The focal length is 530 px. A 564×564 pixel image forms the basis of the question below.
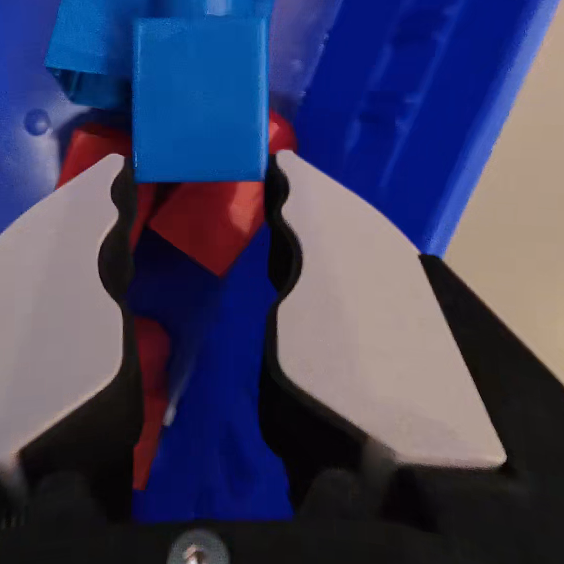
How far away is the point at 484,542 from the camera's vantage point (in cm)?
6.5

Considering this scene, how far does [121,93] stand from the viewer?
0.546 feet

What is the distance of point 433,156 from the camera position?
0.126 metres

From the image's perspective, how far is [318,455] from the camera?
76 mm

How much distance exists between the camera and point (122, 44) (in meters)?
0.145

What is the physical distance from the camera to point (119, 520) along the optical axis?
0.715ft

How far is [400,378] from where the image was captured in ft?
0.260

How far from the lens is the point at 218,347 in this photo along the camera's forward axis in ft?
0.691
